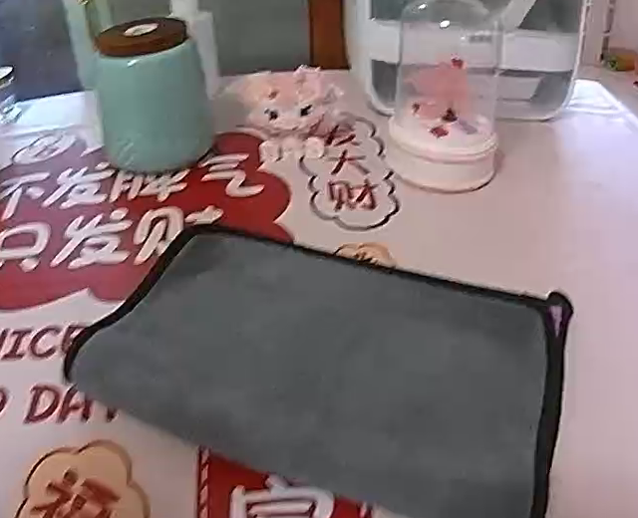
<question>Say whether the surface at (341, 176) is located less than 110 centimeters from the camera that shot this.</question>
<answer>yes</answer>
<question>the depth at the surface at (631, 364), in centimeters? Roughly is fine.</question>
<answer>39 centimeters</answer>
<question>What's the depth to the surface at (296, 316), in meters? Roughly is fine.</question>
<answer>0.41 meters</answer>
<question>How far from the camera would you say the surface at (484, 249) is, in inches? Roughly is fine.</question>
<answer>19 inches</answer>
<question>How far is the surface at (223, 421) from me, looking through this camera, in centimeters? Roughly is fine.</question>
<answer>33 centimeters</answer>
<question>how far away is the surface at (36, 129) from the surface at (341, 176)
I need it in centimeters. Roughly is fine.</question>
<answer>40 centimeters</answer>
